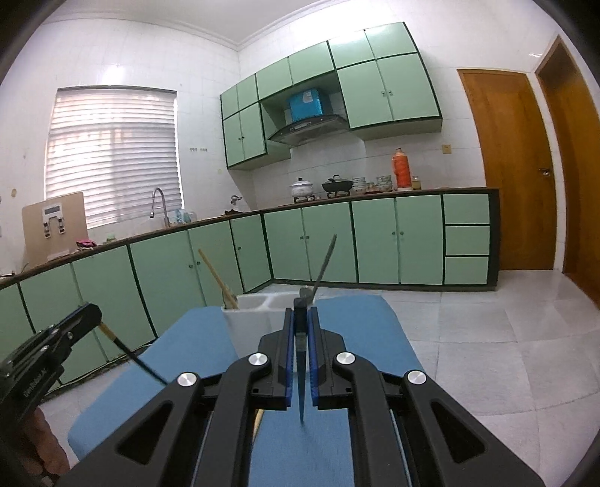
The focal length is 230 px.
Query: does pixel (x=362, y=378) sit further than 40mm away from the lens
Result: Yes.
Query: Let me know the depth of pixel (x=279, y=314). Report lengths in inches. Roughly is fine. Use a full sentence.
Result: The distance from the camera to pixel (x=279, y=314) is 13in.
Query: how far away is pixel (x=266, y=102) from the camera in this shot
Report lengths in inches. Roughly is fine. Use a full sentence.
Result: Pixel (x=266, y=102) sits 84in from the camera.
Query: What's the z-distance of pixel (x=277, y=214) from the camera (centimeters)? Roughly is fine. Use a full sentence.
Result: Pixel (x=277, y=214) lies at roughly 222cm from the camera.
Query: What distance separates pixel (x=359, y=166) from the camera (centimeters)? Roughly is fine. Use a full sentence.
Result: In camera coordinates, pixel (x=359, y=166) has a depth of 220cm.
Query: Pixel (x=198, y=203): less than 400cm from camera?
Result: Yes.
